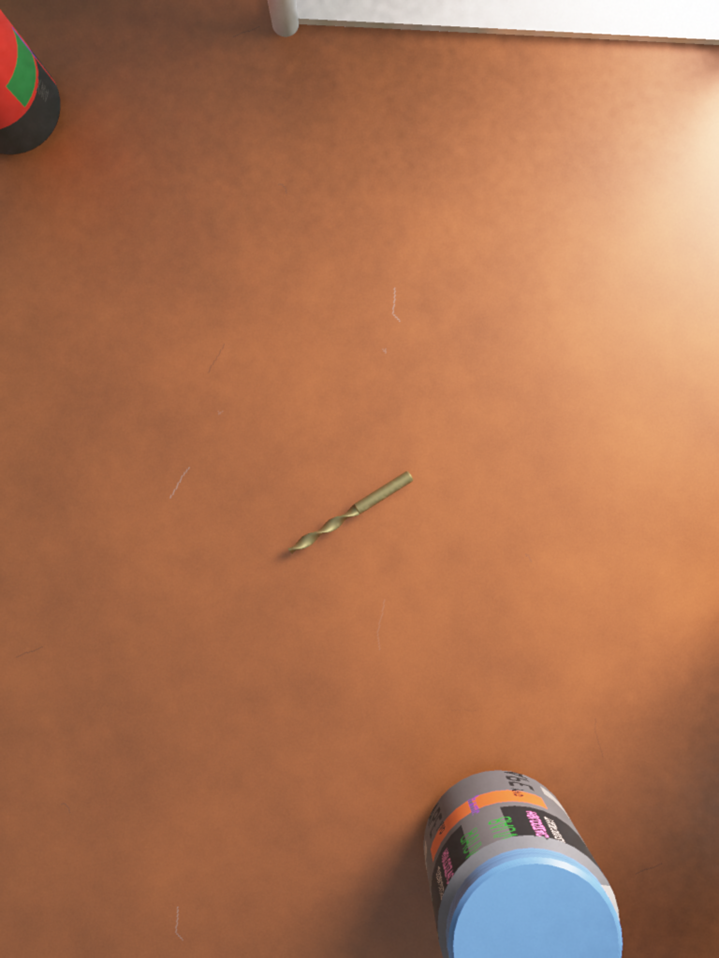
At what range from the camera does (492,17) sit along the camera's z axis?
0.573m

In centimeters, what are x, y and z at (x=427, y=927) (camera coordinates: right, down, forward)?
(3.6, 24.1, 58.3)

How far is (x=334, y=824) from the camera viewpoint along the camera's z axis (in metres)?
0.583

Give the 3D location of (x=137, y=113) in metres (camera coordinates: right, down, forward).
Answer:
(-0.119, -0.196, 0.581)

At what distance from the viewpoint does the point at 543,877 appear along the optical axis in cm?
45.3

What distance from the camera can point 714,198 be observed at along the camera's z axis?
0.581 m

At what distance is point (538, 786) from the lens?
56.5 centimetres

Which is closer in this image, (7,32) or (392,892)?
(7,32)

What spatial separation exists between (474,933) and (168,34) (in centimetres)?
47.2

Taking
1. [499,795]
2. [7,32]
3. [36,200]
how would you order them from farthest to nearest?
[36,200]
[499,795]
[7,32]

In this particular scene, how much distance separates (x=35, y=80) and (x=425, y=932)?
483 mm

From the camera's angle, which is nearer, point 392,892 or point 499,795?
point 499,795

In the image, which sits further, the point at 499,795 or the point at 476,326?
the point at 476,326

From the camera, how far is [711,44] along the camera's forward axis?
22.86 inches

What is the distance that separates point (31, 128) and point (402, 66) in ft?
0.646

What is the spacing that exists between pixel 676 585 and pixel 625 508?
4.9 cm

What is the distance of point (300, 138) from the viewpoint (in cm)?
58.1

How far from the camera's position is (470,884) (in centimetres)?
45.6

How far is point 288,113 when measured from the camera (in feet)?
1.906

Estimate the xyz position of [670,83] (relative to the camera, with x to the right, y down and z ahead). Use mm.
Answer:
(167, -212, 581)

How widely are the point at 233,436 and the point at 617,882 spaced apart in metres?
0.316

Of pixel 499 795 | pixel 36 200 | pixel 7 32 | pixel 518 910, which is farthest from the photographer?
pixel 36 200

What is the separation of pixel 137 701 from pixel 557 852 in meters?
0.239
